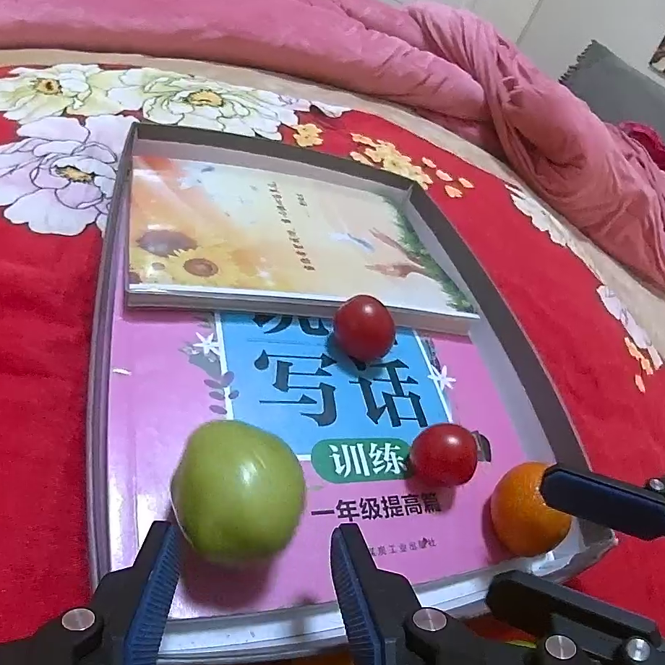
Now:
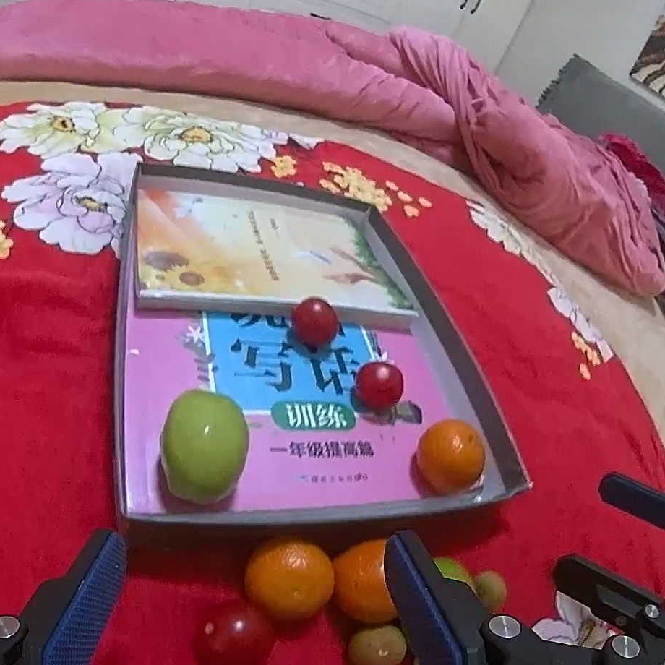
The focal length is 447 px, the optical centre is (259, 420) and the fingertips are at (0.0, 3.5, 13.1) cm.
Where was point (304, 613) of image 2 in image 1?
out of view
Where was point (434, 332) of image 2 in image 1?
[498, 340]
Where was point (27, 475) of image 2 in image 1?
out of view
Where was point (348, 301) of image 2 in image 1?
[399, 300]
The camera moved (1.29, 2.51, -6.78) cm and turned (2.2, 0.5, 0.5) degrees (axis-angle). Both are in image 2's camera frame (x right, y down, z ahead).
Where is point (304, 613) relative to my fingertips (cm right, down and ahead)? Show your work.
Match in image 1: out of view, so can't triangulate
Depth ≈ 17.5 cm
Right of the camera ≈ 1.9 cm
Down from the camera ≈ 8.1 cm
Offset = (right, down, depth) − fingertips = (1.9, 8.1, 17.5) − (0.0, 3.5, 13.1) = (1.9, 4.6, 4.4) cm
Would closing now pinch that exact spot? no
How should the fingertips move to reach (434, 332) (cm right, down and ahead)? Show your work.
Match in image 1: (498, 340)
Lens distortion: too large to triangulate
Depth ≈ 31.4 cm
Right of the camera ≈ 13.2 cm
Down from the camera ≈ -6.6 cm
Offset = (right, down, depth) − fingertips = (13.2, -6.6, 31.4) − (0.0, 3.5, 13.1) = (13.2, -10.1, 18.3) cm
Would closing now pinch that exact spot? no
